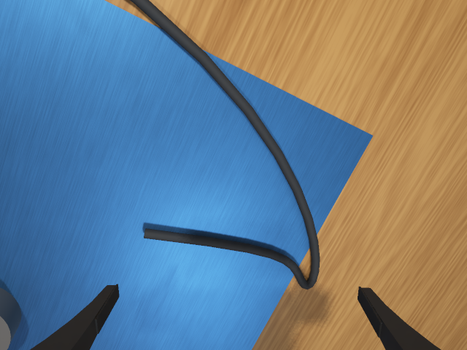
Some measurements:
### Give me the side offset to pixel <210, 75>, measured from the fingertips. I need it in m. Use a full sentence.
In the left-right direction, pixel <210, 75> is displaced from the claw by 0.017 m left.

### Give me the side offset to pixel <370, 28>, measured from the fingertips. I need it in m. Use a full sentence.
In the left-right direction, pixel <370, 28> is displaced from the claw by 0.086 m right.

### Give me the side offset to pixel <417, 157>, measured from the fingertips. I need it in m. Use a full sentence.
In the left-right direction, pixel <417, 157> is displaced from the claw by 0.141 m right.

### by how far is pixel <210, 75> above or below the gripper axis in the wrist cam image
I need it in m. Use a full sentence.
The up/down offset of pixel <210, 75> from the tool axis, in the end effector's frame, is 0.074 m up.

